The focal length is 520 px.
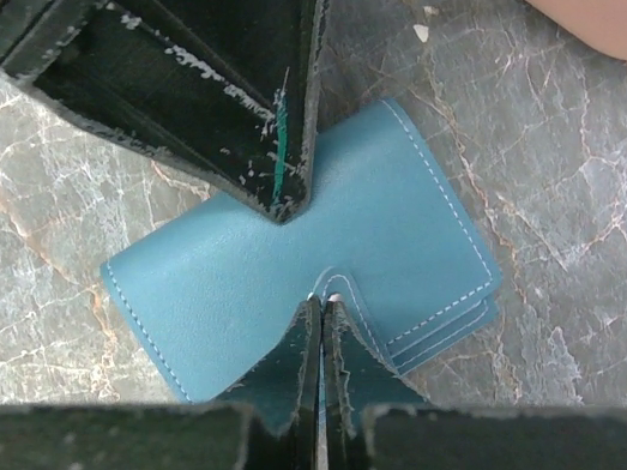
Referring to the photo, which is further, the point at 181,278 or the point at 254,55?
the point at 181,278

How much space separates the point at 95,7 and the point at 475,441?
3.69 inches

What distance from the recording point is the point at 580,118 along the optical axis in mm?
177

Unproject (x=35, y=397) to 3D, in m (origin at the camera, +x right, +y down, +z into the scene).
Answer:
(-0.092, 0.054, 0.171)

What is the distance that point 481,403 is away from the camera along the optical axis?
17.7 cm

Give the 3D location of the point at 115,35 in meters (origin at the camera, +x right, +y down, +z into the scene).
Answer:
(-0.037, -0.037, 0.099)

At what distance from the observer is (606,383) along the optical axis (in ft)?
0.585

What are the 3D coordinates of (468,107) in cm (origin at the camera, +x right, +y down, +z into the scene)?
(5.3, -4.3, 17.6)

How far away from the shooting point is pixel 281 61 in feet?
0.376

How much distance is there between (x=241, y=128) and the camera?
0.404 ft

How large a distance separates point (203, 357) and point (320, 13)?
0.326ft

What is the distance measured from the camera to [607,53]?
17.0 cm

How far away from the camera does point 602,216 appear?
17.8 cm

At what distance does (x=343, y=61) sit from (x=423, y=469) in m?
0.161

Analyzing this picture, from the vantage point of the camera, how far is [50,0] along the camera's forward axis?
8.3 centimetres

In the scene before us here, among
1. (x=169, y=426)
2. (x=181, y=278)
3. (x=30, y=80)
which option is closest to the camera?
(x=169, y=426)

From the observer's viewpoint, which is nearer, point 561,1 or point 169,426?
point 169,426

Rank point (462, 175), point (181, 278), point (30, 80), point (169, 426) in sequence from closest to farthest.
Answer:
point (169, 426), point (30, 80), point (181, 278), point (462, 175)

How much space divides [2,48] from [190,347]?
0.093 metres

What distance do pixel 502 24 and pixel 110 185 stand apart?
0.142 meters

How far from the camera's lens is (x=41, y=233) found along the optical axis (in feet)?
0.562

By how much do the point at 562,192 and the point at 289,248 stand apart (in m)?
0.098

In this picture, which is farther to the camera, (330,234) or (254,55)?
(330,234)
